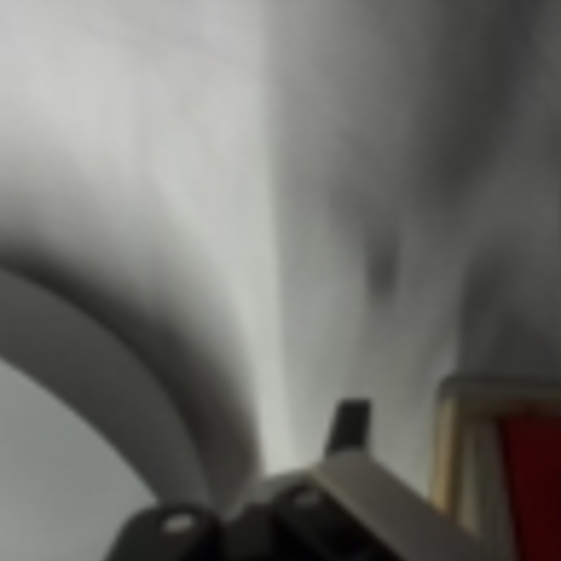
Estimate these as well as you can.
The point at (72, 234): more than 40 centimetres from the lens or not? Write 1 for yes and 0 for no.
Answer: 0
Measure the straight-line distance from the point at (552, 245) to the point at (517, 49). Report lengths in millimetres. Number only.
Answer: 53
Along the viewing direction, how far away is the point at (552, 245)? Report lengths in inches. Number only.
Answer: 7.3
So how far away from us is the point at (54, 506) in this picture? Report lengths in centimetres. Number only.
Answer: 25.3
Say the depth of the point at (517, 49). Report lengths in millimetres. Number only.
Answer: 169
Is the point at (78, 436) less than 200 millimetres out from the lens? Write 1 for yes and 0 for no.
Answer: 0
